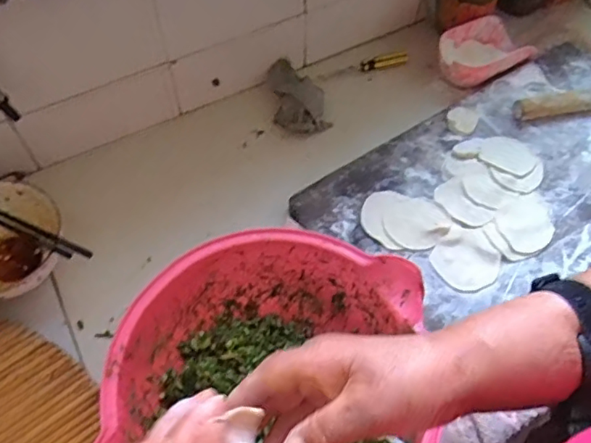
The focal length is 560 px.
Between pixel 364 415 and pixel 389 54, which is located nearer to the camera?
pixel 364 415

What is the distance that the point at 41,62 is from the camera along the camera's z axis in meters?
0.62

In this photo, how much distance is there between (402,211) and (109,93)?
38.5 centimetres

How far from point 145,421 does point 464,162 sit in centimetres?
47.3

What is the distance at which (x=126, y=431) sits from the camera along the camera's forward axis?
18.65 inches

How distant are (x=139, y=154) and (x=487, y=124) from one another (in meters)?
0.47

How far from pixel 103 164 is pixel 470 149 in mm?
472

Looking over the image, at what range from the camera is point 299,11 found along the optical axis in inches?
29.16

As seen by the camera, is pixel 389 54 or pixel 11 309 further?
pixel 389 54

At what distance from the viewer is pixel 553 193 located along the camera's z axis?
27.22 inches

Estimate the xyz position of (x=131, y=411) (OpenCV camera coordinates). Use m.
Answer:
(-0.150, 0.174, 0.506)

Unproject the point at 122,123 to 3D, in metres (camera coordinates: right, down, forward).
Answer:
(-0.229, -0.130, 0.744)

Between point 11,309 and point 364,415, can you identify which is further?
point 11,309

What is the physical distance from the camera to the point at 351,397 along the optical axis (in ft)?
0.98

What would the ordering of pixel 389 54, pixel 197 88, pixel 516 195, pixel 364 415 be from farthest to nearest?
pixel 389 54, pixel 197 88, pixel 516 195, pixel 364 415

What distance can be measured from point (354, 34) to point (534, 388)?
654 mm

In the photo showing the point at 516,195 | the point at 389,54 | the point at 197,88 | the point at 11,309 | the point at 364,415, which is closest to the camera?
the point at 364,415

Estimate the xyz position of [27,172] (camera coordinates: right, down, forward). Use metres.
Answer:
(-0.342, -0.062, 0.711)

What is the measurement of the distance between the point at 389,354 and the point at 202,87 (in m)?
0.54

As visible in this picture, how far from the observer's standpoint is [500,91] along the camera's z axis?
780 millimetres

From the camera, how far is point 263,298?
608 mm

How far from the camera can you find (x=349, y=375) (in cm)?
30.9

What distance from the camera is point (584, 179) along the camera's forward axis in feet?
2.31
